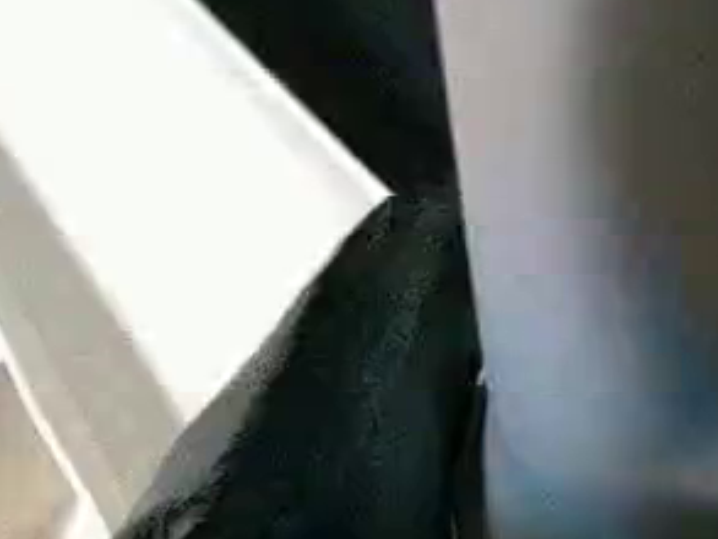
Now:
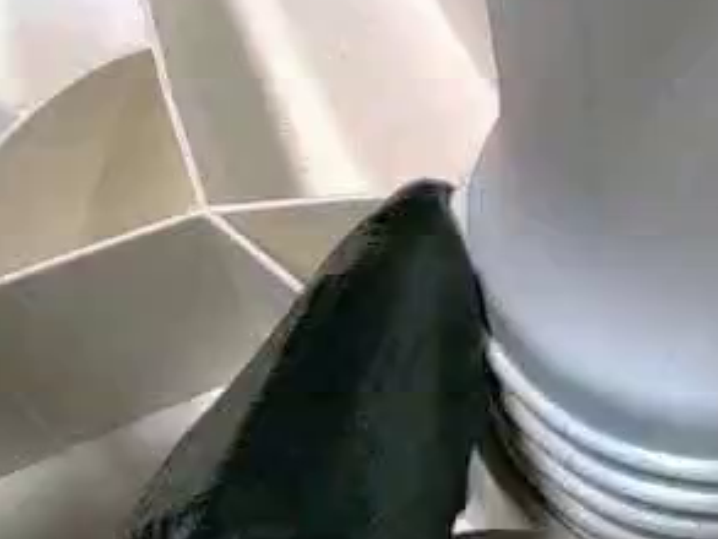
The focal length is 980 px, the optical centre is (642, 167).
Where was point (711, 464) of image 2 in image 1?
out of view
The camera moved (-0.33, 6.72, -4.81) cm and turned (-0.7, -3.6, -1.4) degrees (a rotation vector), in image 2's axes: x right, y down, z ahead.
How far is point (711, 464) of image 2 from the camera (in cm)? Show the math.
Same point in image 1: out of view, so can't triangulate
Depth by eye ≈ 7.3 cm
